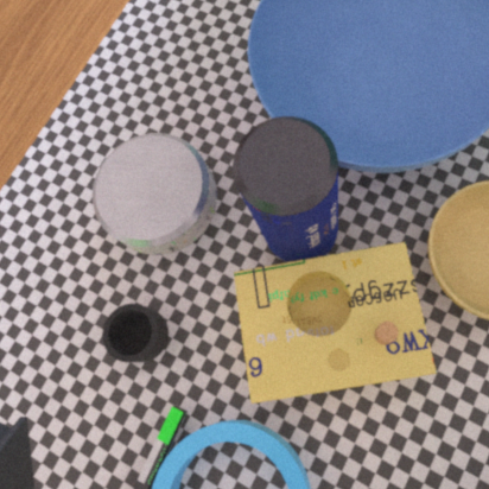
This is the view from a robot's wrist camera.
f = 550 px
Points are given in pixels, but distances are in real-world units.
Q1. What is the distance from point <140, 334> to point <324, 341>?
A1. 0.13m.

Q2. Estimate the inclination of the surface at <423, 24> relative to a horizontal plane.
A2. 33 deg.

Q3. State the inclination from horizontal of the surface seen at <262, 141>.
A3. 0 deg.

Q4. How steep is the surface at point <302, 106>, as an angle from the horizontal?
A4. 36 deg.

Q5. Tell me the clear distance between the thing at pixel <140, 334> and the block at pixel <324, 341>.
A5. 0.06m.

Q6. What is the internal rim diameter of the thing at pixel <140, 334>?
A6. 0.03m.

